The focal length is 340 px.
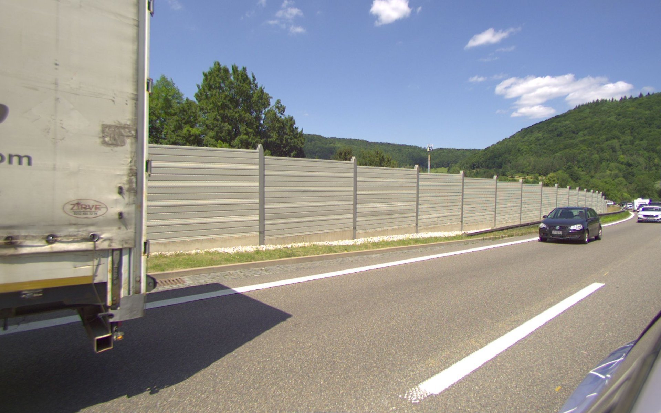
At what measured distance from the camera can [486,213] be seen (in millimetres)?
19845

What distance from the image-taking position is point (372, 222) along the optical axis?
13751 mm

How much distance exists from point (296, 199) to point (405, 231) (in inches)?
234

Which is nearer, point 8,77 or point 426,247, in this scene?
point 8,77

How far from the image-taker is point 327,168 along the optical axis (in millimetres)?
12170

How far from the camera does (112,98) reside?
2465mm

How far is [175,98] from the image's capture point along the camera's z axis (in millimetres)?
2814

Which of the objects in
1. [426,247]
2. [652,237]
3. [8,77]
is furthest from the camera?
[652,237]

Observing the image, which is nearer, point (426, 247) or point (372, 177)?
point (426, 247)

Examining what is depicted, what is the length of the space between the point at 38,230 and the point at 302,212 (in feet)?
31.0

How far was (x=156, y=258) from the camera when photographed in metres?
8.37

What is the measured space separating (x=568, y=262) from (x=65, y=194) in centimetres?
1054

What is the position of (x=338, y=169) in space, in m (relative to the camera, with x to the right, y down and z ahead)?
(0.46, -1.15, 12.53)

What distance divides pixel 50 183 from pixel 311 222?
32.0 feet

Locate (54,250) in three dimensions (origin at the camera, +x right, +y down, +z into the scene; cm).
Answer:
(-177, 30, 223)

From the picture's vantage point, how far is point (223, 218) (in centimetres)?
1001

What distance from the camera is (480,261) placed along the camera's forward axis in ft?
29.4

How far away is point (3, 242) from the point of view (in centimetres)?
208

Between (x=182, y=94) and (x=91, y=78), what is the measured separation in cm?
62

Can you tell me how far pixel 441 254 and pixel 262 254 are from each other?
5.29m

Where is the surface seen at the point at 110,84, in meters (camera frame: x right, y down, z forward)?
(-1.55, -0.81, 2.45)

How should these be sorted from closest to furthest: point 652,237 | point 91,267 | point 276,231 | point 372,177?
1. point 91,267
2. point 276,231
3. point 372,177
4. point 652,237
